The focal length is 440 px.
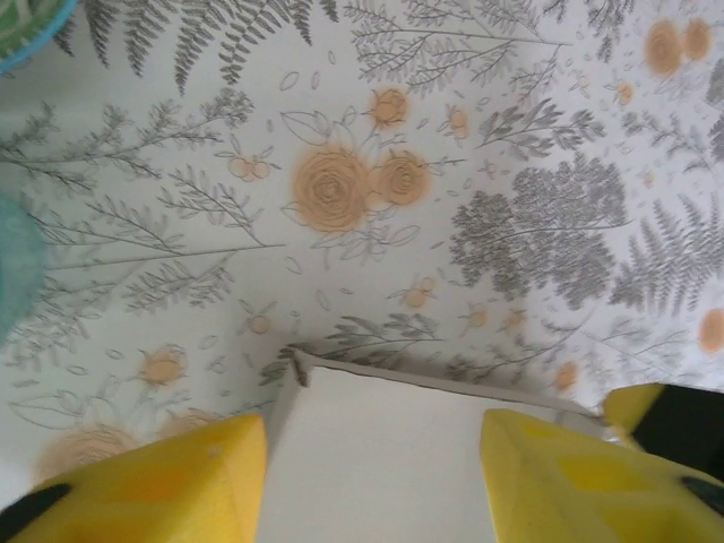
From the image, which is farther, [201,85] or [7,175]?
[201,85]

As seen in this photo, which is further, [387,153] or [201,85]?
[387,153]

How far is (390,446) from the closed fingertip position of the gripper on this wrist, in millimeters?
179

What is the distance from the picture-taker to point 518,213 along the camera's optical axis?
0.28 m

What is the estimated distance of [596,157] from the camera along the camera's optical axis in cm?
30.6

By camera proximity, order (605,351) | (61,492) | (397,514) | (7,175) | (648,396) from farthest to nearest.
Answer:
1. (605,351)
2. (397,514)
3. (648,396)
4. (7,175)
5. (61,492)

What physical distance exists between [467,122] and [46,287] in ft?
0.75

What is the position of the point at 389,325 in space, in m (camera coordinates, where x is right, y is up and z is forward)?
(0.014, -0.030, 0.251)

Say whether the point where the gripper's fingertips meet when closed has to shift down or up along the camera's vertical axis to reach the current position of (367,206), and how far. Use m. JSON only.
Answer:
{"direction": "up", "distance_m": 0.070}

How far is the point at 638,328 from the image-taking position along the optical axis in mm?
341

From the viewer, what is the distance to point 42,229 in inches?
7.08

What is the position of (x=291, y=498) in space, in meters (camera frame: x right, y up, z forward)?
(-0.040, -0.122, 0.236)

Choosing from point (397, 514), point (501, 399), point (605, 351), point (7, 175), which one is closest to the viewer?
point (7, 175)

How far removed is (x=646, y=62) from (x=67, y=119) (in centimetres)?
36.7

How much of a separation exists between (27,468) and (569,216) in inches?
12.97

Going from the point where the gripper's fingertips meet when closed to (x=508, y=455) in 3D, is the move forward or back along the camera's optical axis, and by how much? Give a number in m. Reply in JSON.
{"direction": "back", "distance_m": 0.017}

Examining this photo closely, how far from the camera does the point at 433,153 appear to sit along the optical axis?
25.3 centimetres

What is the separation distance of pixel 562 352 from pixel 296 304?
19.6cm

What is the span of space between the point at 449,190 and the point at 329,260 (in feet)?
0.28

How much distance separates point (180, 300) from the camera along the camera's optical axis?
20.5cm

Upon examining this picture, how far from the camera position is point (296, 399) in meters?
0.23

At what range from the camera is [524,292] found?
29.0cm

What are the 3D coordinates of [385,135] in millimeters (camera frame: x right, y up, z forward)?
(10, 75, 240)

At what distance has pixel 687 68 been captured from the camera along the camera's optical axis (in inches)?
13.27

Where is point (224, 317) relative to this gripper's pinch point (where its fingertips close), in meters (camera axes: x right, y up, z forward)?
(-0.071, 0.012, 0.120)

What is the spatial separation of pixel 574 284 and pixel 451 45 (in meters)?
0.18
